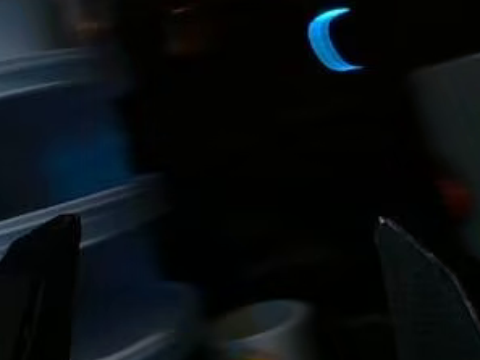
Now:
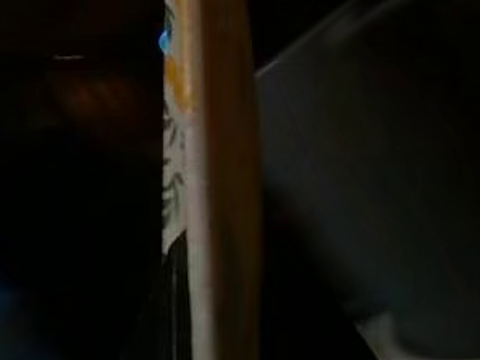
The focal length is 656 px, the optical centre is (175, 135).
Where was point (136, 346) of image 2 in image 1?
on the gripper
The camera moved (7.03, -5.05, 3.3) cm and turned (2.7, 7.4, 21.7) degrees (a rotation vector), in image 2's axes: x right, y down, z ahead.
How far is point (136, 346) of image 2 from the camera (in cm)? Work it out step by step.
Same point in image 1: it moves with the camera, so can't triangulate
Estimated depth ≈ 7.1 cm
